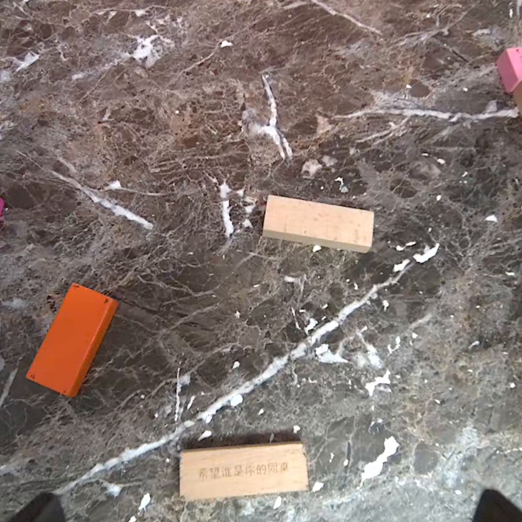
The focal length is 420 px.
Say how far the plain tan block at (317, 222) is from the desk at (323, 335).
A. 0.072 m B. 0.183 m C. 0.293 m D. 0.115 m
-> A.
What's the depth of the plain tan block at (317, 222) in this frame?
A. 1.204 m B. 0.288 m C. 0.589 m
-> B.
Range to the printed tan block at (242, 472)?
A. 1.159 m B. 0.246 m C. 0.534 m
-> B.
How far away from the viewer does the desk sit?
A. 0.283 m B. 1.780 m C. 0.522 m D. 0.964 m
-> A.
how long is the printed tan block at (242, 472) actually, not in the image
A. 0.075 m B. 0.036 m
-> A.
